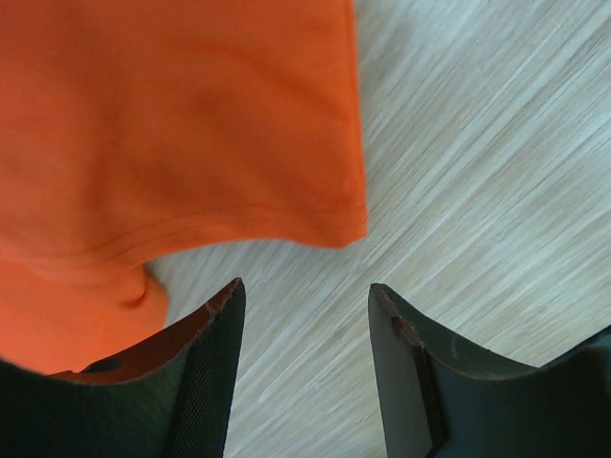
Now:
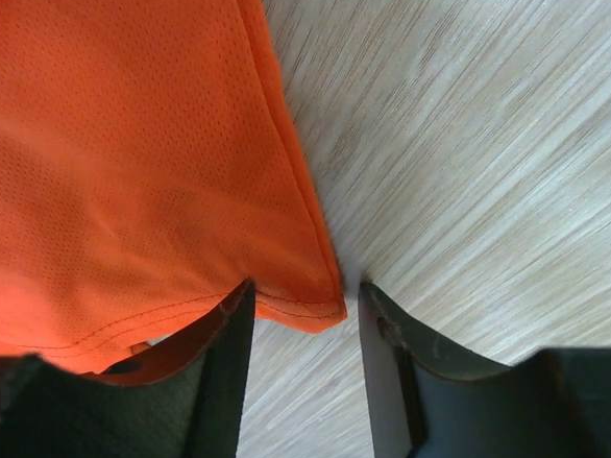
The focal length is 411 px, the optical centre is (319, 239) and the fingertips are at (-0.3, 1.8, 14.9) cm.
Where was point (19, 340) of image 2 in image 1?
[35, 245]
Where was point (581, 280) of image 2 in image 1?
[580, 203]
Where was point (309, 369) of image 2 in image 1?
[316, 317]
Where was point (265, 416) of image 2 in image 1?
[260, 384]
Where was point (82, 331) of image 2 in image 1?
[102, 235]
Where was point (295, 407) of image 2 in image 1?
[294, 369]
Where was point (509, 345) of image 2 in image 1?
[512, 283]
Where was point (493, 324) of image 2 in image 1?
[500, 256]
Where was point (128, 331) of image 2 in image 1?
[147, 242]
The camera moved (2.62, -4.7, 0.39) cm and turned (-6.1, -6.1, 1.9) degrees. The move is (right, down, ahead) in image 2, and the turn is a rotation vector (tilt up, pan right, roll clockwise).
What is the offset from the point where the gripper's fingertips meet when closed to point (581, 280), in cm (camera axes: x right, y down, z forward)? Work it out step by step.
Same point in image 1: (580, 203)
Lens distortion: small
Corrected for the turn = (580, 203) rotated by (6.1, 6.1, -1.9) degrees = (649, 143)
Disparity in y = 143 - 280 = -137 px
Pixels from centre = 143 - 239 = -96 px
Depth = (focal length · move down - pixels from centre · move ahead) / disparity = (411 · (-4.7) - (-96) · 0.39) / (-137) = (-1931.7 - (-37.44)) / (-137) = -1894.26 / (-137) = 13.8 cm
Right of the camera = (x - centre x) · depth / focal length = (581 - 319) · 13.8 / 411 = 8.8 cm
Down from the camera = (y - centre y) · depth / focal length = (280 - 239) · 13.8 / 411 = 1.4 cm
Offset = (right, down, depth) - fingertips = (8.8, 1.4, 13.8) - (-0.3, 1.8, 14.9) = (9.1, -0.4, -1.1) cm
Is that point where the fingertips would close? no
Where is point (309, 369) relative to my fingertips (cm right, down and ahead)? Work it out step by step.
Same point in image 1: (316, 317)
Lens distortion: small
Corrected for the turn = (316, 317) rotated by (6.1, 6.1, -1.9) degrees = (362, 272)
Disparity in y = 272 - 369 = -97 px
Pixels from centre = 272 - 239 = 33 px
Depth = (focal length · move down - pixels from centre · move ahead) / disparity = (411 · (-4.7) - 33 · 0.39) / (-97) = (-1931.7 - 12.87) / (-97) = -1944.57 / (-97) = 20.0 cm
Right of the camera = (x - centre x) · depth / focal length = (309 - 319) · 20.0 / 411 = -0.5 cm
Down from the camera = (y - centre y) · depth / focal length = (369 - 239) · 20.0 / 411 = 6.3 cm
Offset = (right, down, depth) - fingertips = (-0.5, 6.3, 20.0) - (-0.3, 1.8, 14.9) = (-0.2, 4.5, 5.1) cm
Is that point where the fingertips would close? no
